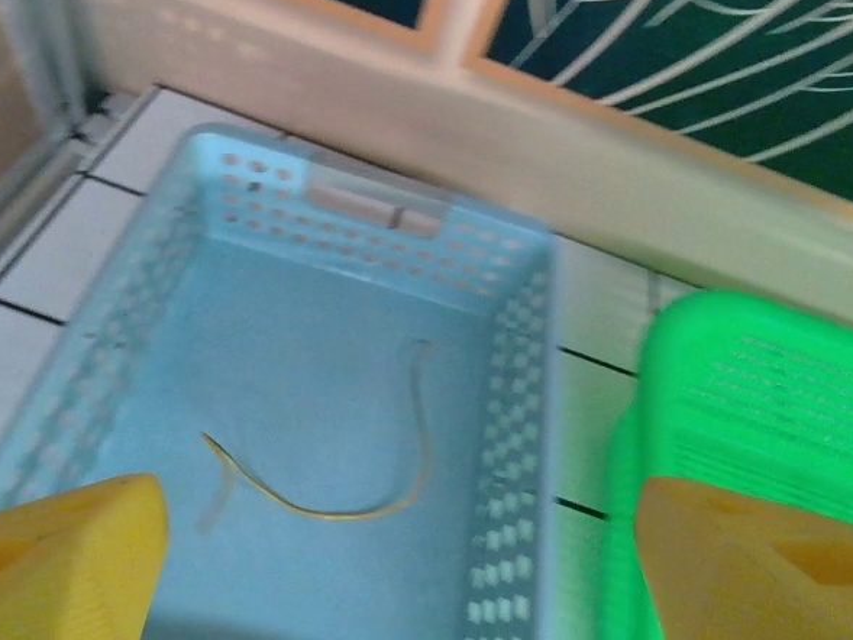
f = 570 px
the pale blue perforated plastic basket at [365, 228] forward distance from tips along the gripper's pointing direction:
247 mm
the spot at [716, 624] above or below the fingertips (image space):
below
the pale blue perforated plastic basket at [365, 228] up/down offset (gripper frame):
down 41 mm
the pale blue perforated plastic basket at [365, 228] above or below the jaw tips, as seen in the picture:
above
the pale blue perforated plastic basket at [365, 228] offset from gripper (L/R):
left 18 mm
